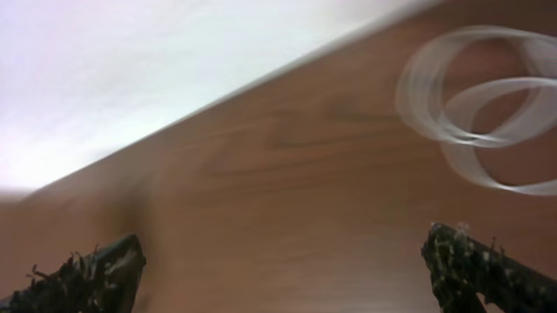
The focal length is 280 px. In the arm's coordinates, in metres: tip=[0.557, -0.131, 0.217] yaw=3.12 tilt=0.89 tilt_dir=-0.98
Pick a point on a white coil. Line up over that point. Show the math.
White coil: pixel (439, 120)
Spot straight below the gripper: (411, 240)
Offset right in the image ≈ 0.040 m
Offset up in the image ≈ 0.112 m
Image right, in the arm's axes = (cos(yaw), sin(yaw)) = (cos(3.12), sin(3.12)) = (-1.000, 0.022)
Image up, in the arm's axes = (-sin(yaw), cos(yaw)) = (-0.022, -1.000)
Move = offset right × image right + offset up × image up = 0.040 × (-1.000, 0.022) + 0.112 × (-0.022, -1.000) = (-0.042, -0.111) m
Target = tip + move = (0.557, -0.131) + (-0.042, -0.111) = (0.515, -0.242) m
Length of the move = √((-0.042)² + (-0.111)²) = 0.119 m
Already lined up (within 0.02 m)? 0.119 ≥ 0.02, so no
